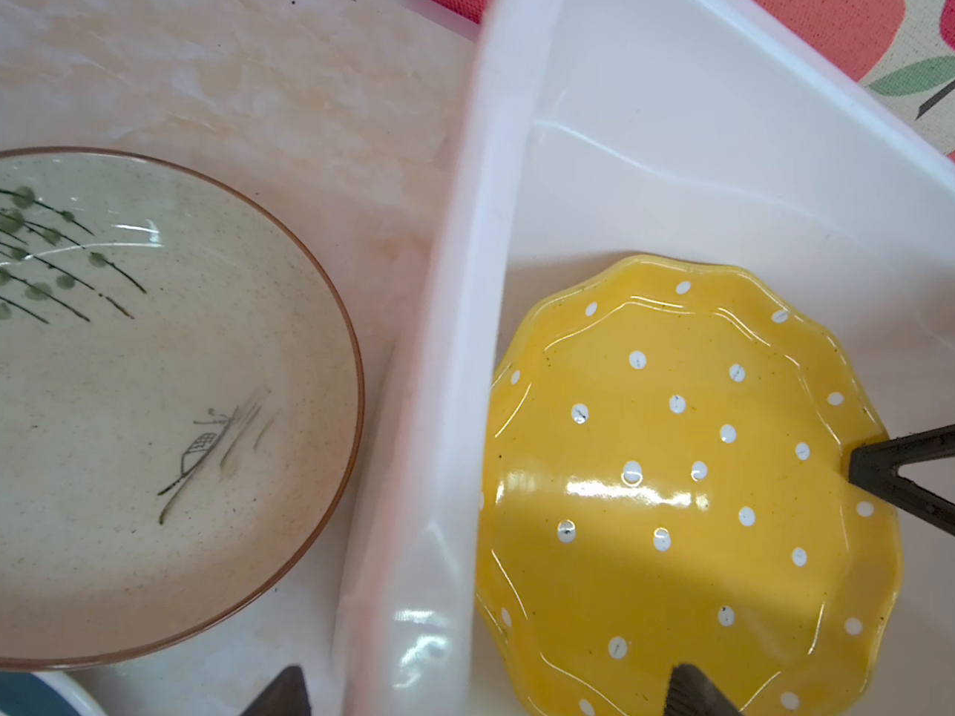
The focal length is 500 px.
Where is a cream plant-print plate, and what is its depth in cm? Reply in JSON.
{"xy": [78, 365], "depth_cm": 19.7}
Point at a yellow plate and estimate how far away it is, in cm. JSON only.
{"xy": [681, 535], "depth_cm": 19.1}
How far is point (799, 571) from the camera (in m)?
0.200
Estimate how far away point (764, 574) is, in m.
0.196
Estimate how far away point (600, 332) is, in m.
0.200
